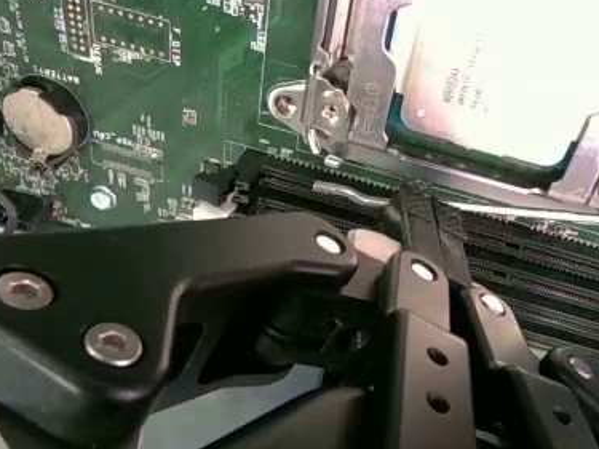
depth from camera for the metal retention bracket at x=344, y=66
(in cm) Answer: 14 cm
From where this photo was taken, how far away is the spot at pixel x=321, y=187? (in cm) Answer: 16 cm
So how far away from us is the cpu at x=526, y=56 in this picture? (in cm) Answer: 13 cm
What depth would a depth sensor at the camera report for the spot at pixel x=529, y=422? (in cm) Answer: 8 cm
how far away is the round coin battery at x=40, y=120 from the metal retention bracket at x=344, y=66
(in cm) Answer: 9 cm
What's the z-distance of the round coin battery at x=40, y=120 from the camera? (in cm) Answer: 18 cm
